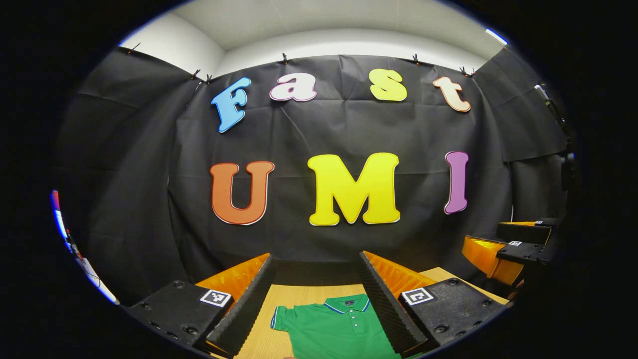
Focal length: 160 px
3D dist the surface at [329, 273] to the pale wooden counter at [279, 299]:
0.231 meters
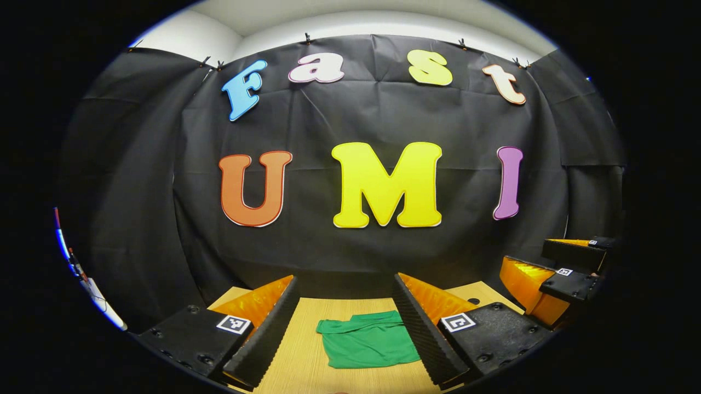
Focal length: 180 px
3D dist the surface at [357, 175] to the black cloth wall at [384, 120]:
0.203 meters
